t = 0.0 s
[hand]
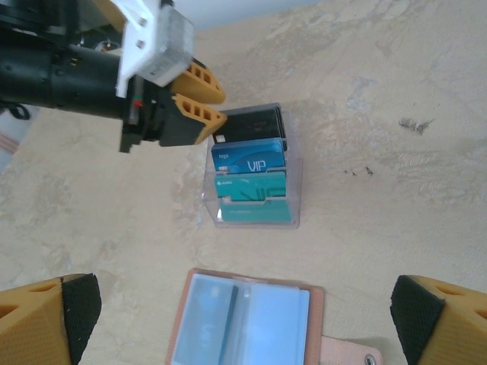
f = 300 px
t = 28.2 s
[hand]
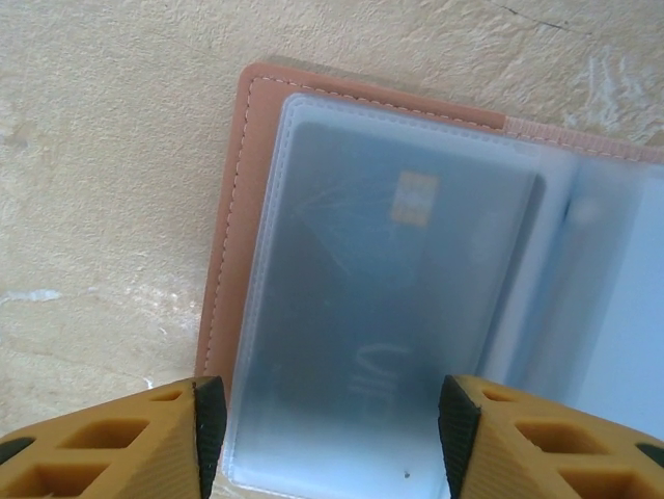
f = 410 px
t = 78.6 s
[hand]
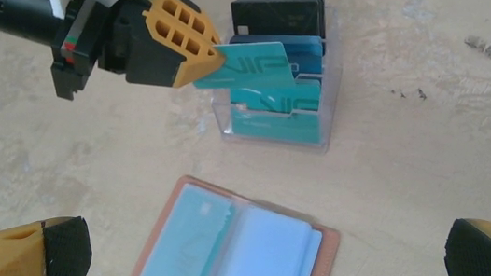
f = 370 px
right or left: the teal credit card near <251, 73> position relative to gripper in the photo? left
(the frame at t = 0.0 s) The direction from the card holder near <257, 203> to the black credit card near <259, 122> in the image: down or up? up
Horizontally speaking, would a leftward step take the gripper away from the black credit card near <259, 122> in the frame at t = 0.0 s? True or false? true
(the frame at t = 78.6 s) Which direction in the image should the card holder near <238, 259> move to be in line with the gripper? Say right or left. right
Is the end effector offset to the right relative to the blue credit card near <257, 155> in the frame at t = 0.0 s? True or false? false
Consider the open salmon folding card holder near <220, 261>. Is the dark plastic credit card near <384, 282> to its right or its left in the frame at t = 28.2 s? right
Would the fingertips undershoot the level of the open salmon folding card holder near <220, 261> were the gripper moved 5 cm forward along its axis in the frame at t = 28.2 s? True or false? false
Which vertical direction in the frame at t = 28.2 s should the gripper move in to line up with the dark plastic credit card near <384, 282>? up
